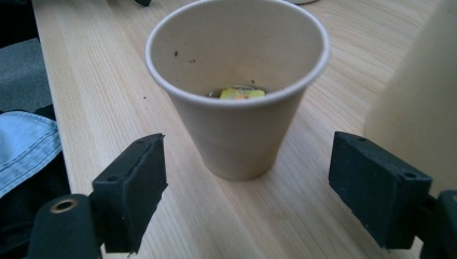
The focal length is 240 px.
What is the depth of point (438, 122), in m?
0.097
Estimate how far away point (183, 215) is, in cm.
13.5
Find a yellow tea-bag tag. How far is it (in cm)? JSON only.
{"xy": [232, 94], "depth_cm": 14.6}
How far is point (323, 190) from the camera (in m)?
0.140
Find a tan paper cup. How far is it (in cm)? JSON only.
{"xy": [225, 43], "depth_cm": 13.0}
